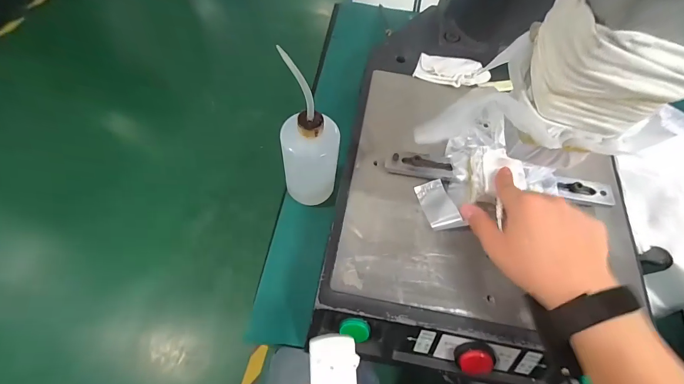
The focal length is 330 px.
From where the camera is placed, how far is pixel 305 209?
0.488 metres

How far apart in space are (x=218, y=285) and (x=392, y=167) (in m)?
0.938

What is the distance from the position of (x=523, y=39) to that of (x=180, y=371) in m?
1.133

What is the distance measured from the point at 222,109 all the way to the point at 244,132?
0.148 meters

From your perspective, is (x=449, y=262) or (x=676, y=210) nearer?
(x=449, y=262)

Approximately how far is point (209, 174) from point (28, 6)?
1.495m

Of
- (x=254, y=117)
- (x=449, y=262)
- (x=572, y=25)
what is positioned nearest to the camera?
(x=572, y=25)

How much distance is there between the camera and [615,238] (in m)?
0.409

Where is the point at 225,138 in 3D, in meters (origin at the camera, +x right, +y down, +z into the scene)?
(-0.433, -0.199, 1.225)

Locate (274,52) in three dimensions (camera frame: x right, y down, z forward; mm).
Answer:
(-312, -641, 1516)

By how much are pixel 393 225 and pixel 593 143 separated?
21.2 cm

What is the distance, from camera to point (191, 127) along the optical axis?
3.919 ft

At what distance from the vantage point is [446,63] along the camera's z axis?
0.528 m

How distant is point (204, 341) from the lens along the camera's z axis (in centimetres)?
104.9

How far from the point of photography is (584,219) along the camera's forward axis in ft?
0.999

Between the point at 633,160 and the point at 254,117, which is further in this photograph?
the point at 254,117

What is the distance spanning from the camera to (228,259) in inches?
46.25

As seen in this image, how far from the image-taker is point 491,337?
0.359 metres

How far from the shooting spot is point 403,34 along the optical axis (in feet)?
1.879

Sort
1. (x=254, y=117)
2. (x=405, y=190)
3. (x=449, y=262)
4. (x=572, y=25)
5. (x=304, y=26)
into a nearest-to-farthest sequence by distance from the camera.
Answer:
1. (x=572, y=25)
2. (x=449, y=262)
3. (x=405, y=190)
4. (x=254, y=117)
5. (x=304, y=26)

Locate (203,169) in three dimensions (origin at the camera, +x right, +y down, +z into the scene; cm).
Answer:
(-48.1, -7.7, 114.8)

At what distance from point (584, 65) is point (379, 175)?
0.251m

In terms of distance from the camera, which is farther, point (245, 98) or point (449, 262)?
point (245, 98)
